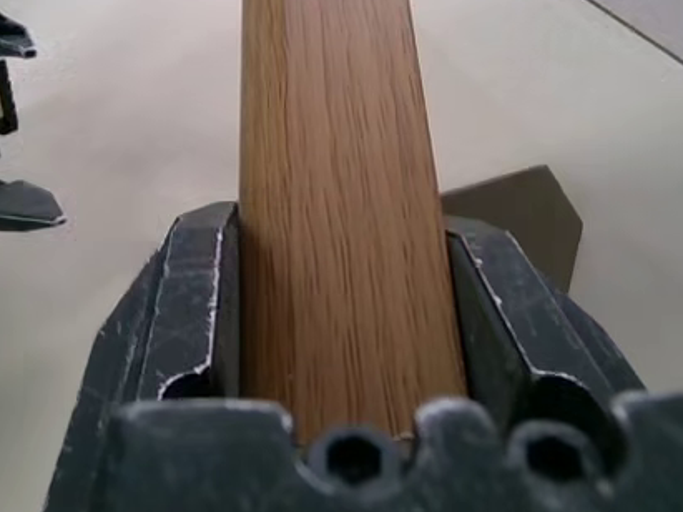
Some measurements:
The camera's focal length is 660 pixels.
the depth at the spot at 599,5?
It's roughly 260 millimeters from the lens.
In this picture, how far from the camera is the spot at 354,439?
About 63 millimeters.
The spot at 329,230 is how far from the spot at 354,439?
Roughly 35 millimeters.
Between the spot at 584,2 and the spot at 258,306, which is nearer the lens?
The spot at 258,306 is nearer the lens.
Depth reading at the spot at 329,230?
I'd estimate 91 millimeters.
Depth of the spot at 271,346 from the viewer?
About 84 millimeters from the camera.
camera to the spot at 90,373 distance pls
That's 64 millimeters.
